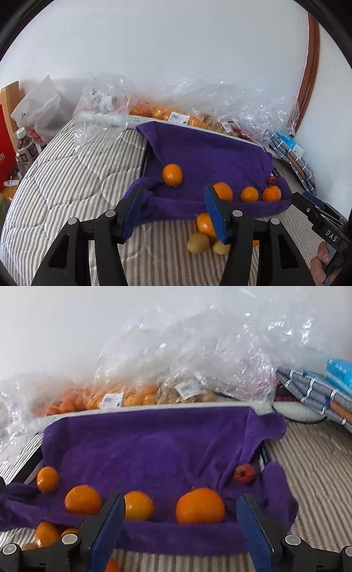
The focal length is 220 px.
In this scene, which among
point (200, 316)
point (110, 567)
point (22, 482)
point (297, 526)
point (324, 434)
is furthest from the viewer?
point (200, 316)

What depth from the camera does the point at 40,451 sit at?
29.8cm

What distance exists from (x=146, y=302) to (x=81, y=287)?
0.169 metres

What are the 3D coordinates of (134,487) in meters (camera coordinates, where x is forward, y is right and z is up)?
(0.247, -0.049, -0.069)

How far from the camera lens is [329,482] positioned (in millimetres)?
212

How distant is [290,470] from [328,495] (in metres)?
0.060

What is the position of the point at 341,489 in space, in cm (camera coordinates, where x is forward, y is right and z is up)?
(19.7, 19.8, -7.0)

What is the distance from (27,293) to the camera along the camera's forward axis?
0.390 m

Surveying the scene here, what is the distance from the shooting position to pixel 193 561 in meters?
0.167

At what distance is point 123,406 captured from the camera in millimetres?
404

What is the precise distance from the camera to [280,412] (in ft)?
1.049

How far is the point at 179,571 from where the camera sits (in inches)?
6.25

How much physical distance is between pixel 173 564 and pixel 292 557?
0.136 meters

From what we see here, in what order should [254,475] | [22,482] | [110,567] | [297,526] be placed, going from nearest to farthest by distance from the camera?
[110,567]
[297,526]
[254,475]
[22,482]

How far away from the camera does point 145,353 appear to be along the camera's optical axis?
1.456 feet

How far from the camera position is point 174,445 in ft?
0.988

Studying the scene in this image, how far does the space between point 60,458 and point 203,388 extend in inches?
11.21

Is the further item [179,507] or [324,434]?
[324,434]

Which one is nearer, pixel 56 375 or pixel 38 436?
pixel 38 436

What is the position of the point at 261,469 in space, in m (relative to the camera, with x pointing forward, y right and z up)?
(0.230, 0.097, -0.046)

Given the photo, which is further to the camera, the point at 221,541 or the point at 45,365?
the point at 45,365

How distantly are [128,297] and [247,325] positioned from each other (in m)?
0.271

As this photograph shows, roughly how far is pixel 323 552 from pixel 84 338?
550 millimetres
